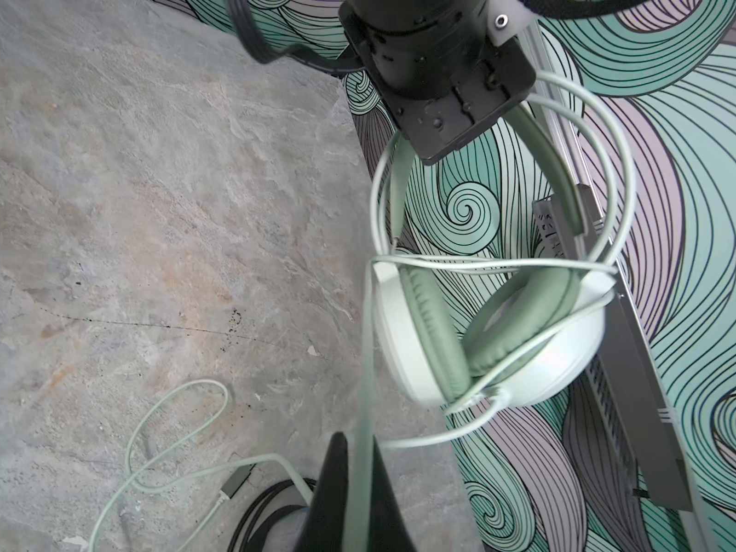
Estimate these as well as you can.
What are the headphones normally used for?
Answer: They are used for listening to audio.
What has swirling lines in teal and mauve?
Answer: It is a decorative patterned surface.
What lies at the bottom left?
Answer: A pale green cable
Let me know the depth of pixel 109,403. A rough figure will do. Tell me briefly.
Answer: Close to 31 cm.
Any idea how far the grey table at 89,215 is from pixel 179,250? A rough figure will do. Answer in a sentence.
Answer: It comes to 10 cm.
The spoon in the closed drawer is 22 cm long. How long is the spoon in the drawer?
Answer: The spoon is 22 cm long.
